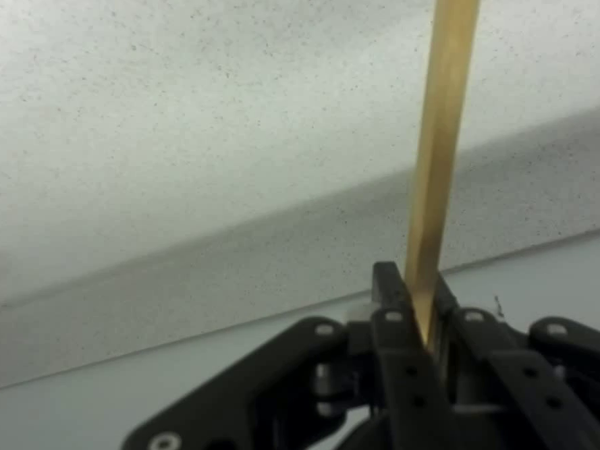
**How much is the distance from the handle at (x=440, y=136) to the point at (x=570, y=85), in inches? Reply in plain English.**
distance from the handle at (x=440, y=136) to the point at (x=570, y=85) is roughly 13.1 in

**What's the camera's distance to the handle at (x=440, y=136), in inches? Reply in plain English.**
Measured from the camera, the handle at (x=440, y=136) is 4.7 in away.

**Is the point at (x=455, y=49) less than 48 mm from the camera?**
nope

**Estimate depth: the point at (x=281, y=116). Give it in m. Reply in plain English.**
Looking through the camera, the point at (x=281, y=116) is about 0.359 m away.

